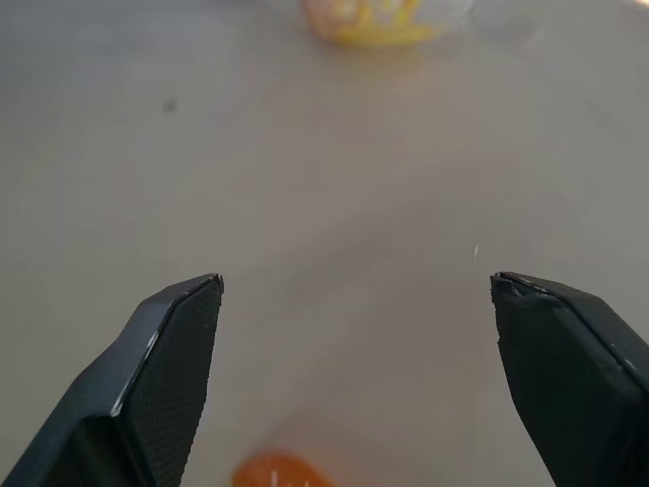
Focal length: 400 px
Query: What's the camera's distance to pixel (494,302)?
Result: 9.8 cm
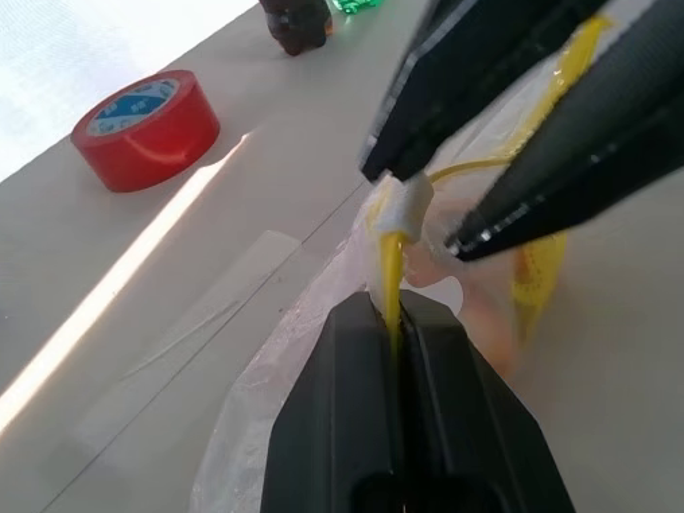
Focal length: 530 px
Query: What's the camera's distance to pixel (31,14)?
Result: 70.9 cm
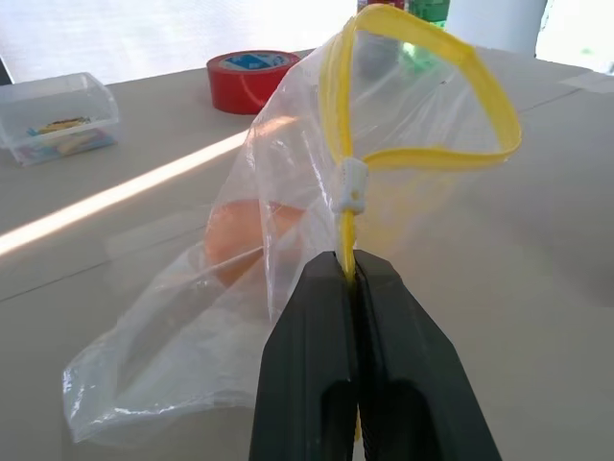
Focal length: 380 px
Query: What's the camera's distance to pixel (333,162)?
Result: 9.9 cm
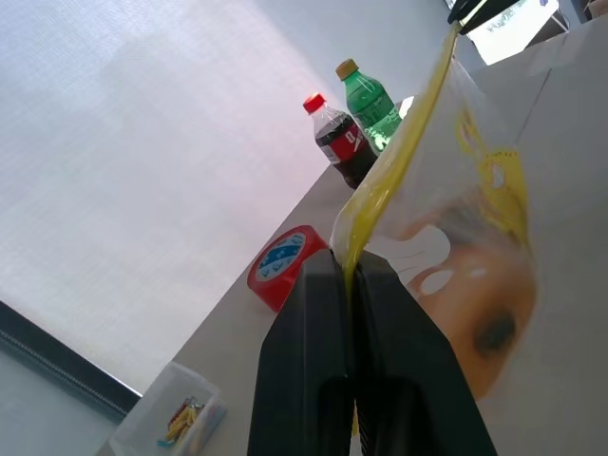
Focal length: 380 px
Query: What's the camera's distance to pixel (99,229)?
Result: 77.2 cm
